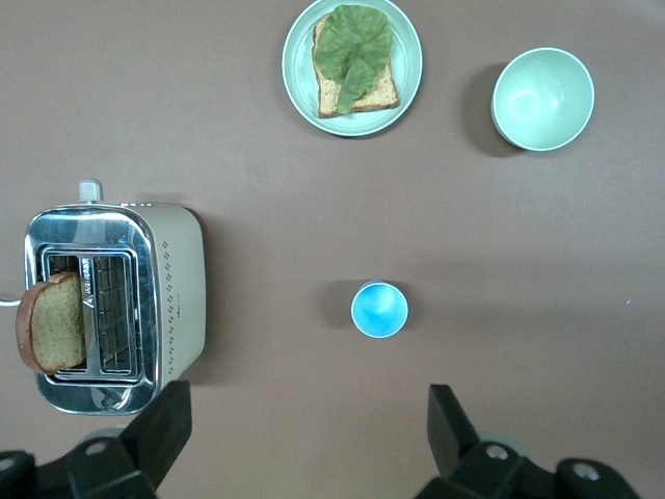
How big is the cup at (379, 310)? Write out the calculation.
Actual span ~ 8.5 cm
Endpoints: (367, 335), (392, 285)
Span in the image = sqrt((392 - 367)**2 + (335 - 285)**2) = 56 px
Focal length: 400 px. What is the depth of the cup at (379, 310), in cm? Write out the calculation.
Depth = focal length * actual span / span in the image = 400 * 8.5 / 56 = 60.7 cm
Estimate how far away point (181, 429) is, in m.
0.144
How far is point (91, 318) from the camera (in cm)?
46.7
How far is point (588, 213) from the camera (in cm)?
60.9
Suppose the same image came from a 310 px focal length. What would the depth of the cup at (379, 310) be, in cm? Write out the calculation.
Depth = focal length * actual span / span in the image = 310 * 8.5 / 56 = 47.1 cm
